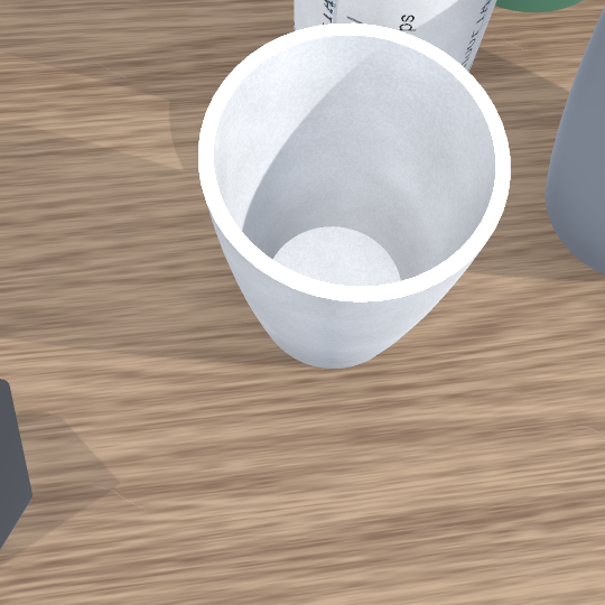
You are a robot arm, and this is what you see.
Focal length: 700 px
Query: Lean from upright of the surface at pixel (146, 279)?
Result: 90°
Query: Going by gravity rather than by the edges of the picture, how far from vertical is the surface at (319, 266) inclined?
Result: 90°
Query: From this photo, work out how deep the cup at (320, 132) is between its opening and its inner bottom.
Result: 0.087 m
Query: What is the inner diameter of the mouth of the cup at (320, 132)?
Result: 0.058 m
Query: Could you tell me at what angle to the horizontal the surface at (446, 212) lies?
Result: 86°
